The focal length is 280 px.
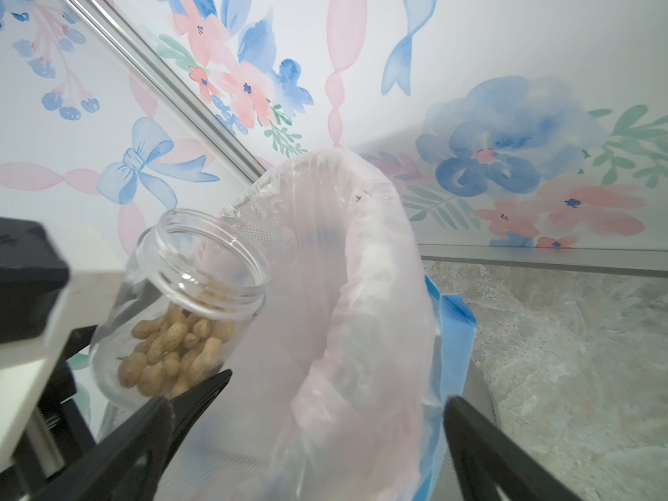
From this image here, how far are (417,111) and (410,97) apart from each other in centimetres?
1.8

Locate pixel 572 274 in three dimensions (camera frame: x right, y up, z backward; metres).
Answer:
(0.265, -0.025, -0.338)

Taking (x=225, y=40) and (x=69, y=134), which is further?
(x=69, y=134)

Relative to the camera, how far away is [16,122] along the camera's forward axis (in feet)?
1.11

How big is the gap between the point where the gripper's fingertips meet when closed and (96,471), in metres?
0.06

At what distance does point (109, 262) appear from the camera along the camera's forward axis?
10.1cm

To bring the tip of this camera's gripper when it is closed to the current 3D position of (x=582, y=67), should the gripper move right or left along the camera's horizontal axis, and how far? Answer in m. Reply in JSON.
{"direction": "right", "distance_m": 0.194}

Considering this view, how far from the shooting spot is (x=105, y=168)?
0.41m

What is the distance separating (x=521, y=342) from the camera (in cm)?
32.7

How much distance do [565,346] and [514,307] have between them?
0.06 meters

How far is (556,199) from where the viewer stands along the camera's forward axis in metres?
0.33

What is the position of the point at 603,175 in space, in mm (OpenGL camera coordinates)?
(250, 65, -285)

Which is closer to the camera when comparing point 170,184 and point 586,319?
point 586,319

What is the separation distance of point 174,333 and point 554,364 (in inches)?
13.85

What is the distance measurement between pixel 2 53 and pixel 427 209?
607 millimetres

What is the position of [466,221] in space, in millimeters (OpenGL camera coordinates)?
(186, 38, -417)

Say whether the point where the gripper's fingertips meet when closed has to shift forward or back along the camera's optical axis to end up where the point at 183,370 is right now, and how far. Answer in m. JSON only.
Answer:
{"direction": "forward", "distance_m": 0.076}

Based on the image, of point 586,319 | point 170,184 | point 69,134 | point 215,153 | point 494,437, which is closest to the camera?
point 494,437

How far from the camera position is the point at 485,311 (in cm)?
36.9

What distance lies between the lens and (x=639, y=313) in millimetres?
287

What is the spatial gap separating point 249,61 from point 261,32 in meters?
0.05

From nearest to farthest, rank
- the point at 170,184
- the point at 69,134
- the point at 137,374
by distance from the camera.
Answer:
1. the point at 137,374
2. the point at 69,134
3. the point at 170,184

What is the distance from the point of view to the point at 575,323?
31.0 centimetres

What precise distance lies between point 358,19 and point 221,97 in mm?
274

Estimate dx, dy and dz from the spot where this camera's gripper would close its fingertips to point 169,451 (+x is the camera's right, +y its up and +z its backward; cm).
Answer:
(-7.1, -3.9, -3.3)

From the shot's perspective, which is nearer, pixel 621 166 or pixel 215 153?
pixel 621 166

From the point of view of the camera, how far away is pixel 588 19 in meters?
0.21
